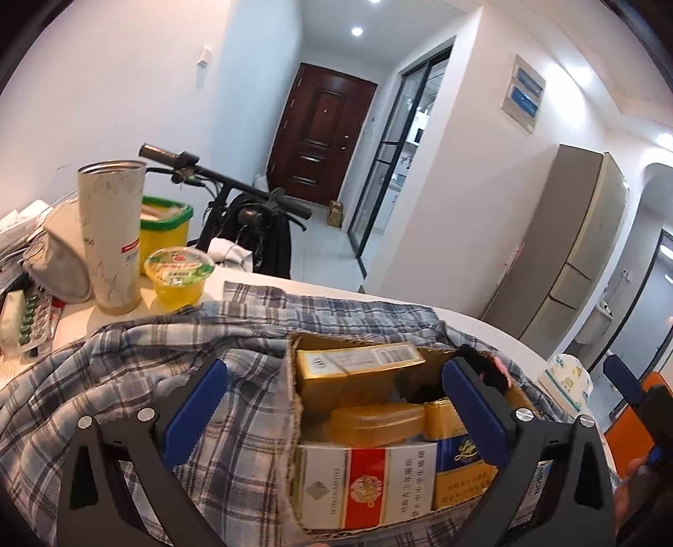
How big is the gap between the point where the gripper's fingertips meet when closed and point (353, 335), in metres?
0.22

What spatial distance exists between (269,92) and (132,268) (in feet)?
8.65

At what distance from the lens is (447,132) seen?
116.4cm

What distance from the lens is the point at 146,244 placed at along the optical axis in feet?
0.86

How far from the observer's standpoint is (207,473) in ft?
0.42

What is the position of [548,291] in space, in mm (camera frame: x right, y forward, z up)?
(1351, 1237, -42)

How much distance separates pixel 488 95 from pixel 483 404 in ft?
5.69

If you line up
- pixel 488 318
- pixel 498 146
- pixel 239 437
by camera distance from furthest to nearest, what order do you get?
pixel 488 318 > pixel 498 146 > pixel 239 437

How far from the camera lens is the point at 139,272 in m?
0.25

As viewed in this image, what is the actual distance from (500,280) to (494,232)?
410 mm

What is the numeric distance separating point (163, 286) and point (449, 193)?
1.49 metres

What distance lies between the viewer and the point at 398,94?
2.35 meters

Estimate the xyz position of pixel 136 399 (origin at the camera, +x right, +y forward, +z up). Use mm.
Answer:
(-153, 139, -88)

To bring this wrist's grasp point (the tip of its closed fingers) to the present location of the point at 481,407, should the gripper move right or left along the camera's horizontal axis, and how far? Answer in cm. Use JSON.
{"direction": "right", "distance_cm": 5.1}

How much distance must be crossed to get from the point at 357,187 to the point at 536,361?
9.937ft

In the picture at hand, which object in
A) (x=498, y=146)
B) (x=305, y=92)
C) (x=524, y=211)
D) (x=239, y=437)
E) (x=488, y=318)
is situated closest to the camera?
(x=239, y=437)

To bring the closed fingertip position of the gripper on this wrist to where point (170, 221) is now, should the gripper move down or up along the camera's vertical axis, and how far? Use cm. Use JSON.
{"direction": "up", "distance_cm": 11.5}

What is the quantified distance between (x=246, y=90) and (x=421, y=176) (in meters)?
1.39

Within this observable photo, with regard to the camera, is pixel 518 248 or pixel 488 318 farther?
pixel 488 318

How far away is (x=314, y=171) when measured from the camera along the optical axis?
3.65 meters

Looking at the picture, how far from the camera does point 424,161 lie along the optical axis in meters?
1.35

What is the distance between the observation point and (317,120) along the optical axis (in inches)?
128.23

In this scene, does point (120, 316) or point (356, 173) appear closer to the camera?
point (120, 316)

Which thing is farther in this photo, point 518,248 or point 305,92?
point 305,92

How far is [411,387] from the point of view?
0.686 feet

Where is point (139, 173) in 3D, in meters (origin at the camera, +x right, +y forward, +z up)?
(-0.192, 0.180, 0.108)

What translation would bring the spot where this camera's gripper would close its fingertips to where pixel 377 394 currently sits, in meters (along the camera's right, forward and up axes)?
(0.028, 0.032, -0.039)
